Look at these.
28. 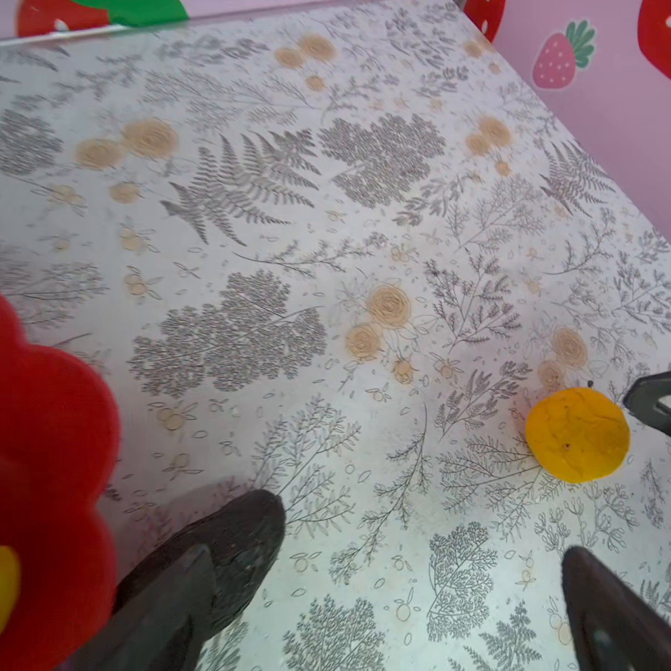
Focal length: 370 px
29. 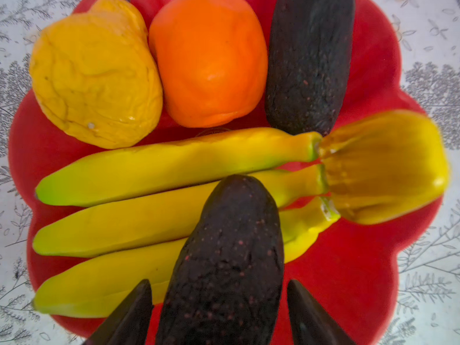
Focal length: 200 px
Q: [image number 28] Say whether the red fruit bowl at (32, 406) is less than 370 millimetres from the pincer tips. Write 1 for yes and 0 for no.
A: 1
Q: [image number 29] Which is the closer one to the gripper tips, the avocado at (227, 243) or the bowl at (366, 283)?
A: The avocado.
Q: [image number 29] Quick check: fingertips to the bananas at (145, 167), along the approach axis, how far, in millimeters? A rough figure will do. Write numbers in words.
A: Thirty-five millimetres.
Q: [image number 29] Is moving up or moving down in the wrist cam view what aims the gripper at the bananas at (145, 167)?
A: Up.
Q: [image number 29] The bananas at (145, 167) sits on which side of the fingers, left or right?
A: Left.
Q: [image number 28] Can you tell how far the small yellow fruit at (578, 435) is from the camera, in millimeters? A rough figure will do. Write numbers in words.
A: Two hundred seventy millimetres.
